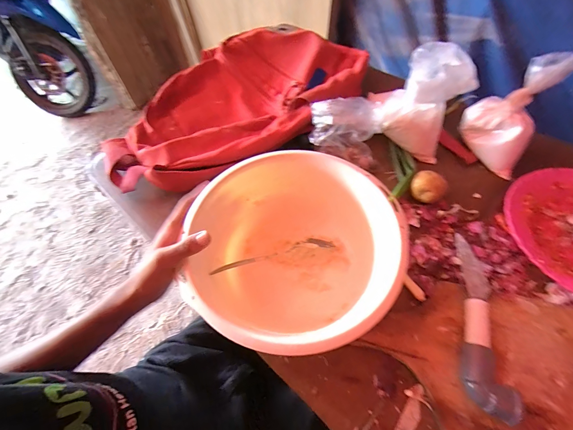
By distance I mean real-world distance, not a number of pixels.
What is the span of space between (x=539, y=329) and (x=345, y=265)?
22.8 cm

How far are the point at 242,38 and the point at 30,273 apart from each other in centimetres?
142.4

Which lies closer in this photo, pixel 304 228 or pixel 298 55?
pixel 304 228

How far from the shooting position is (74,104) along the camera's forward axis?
5.973 feet

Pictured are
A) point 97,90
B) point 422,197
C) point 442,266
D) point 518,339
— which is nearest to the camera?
point 518,339

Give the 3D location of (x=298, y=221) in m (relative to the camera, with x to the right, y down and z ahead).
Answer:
(0.019, 0.009, 0.416)

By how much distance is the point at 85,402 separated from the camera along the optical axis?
24.7cm

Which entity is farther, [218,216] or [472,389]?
[218,216]

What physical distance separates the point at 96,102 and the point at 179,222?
212.8 cm

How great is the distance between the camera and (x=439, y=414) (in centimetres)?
28.5

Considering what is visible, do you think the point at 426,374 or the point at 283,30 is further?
the point at 283,30

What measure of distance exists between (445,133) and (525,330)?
33.1cm

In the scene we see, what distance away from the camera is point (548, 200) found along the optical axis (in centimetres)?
40.7

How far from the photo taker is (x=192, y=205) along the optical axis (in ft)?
1.088

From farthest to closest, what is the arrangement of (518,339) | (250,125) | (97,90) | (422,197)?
1. (97,90)
2. (250,125)
3. (422,197)
4. (518,339)

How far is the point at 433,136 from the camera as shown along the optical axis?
451mm

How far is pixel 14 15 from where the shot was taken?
1.622 meters

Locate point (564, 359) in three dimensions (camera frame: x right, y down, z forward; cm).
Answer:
(30.3, 15.7, 29.8)

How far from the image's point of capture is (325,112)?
0.423 m

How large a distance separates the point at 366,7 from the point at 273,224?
78.3 centimetres

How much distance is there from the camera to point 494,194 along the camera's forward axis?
43.6cm

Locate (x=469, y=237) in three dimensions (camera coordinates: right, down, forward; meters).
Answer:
(0.264, 0.032, 0.394)

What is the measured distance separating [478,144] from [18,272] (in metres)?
1.789
